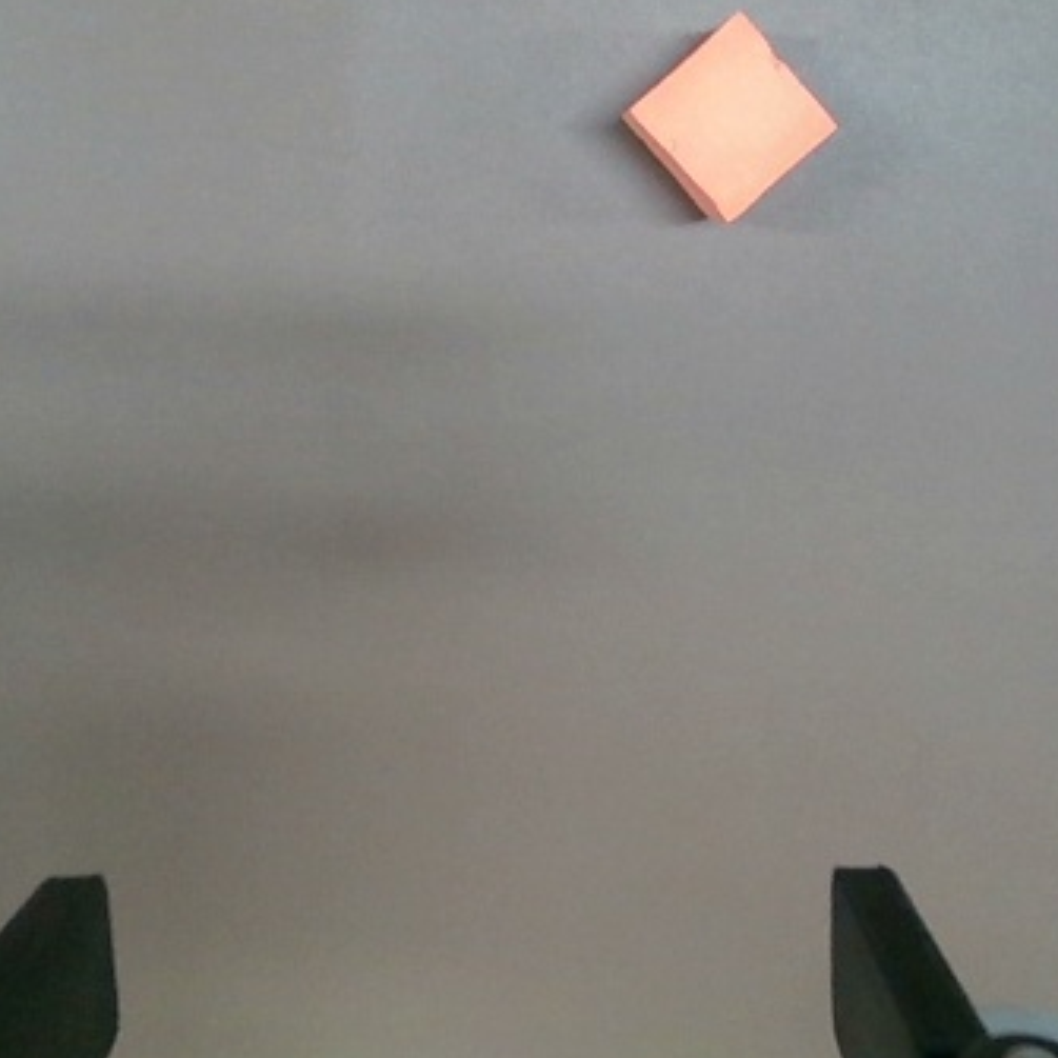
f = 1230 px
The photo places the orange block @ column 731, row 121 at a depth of 504 mm.
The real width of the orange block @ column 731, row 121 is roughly 63 mm.
